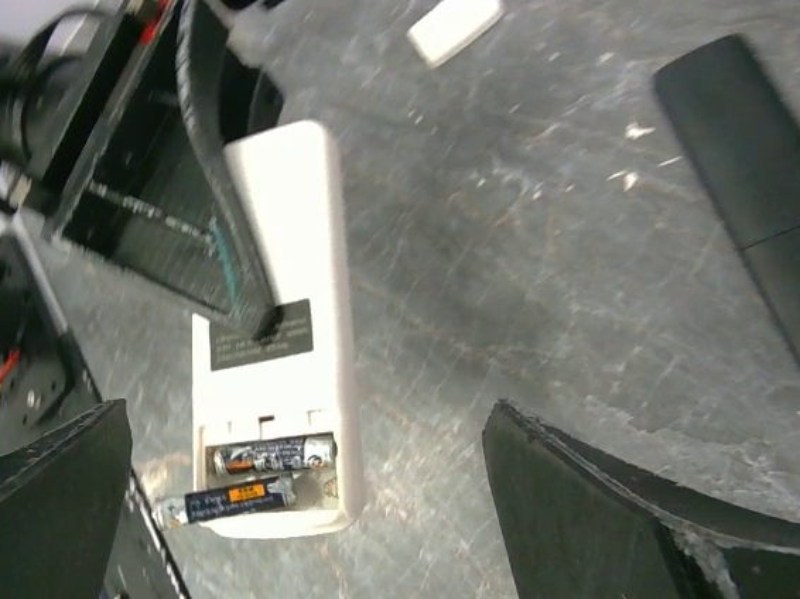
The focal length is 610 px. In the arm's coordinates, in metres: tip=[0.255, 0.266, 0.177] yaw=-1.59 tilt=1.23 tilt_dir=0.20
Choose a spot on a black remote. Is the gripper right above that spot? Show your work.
Black remote: pixel (785, 228)
Where the gripper would land: (363, 425)
Error right in the picture ≈ 0.124 m
Error up in the picture ≈ 0.084 m
Picture right, in the arm's axes = (cos(yaw), sin(yaw)) = (cos(-1.59), sin(-1.59)) = (-0.019, -1.000)
Picture up, in the arm's axes = (-sin(yaw), cos(yaw)) = (1.000, -0.019)
Move = error right × picture right + error up × picture up = 0.124 × (-0.019, -1.000) + 0.084 × (1.000, -0.019) = (0.082, -0.126) m
New position = tip + move = (0.255, 0.266) + (0.082, -0.126) = (0.337, 0.140) m
Distance to move = √(0.082² + (-0.126)²) = 0.150 m
Lined up (within 0.02 m)? 0.150 ≥ 0.02, so no
